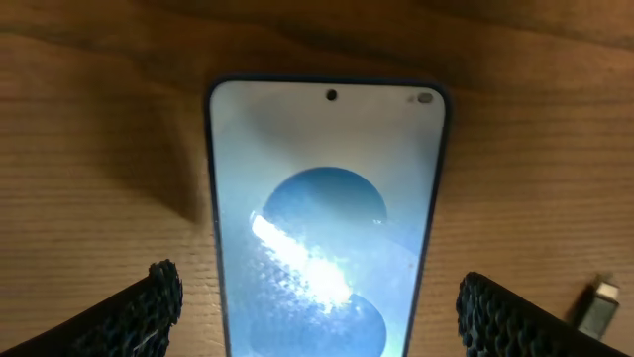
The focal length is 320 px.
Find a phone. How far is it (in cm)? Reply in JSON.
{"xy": [327, 145], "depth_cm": 10.3}
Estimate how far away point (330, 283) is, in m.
0.122
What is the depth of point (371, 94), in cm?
9.8
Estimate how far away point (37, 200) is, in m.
0.108
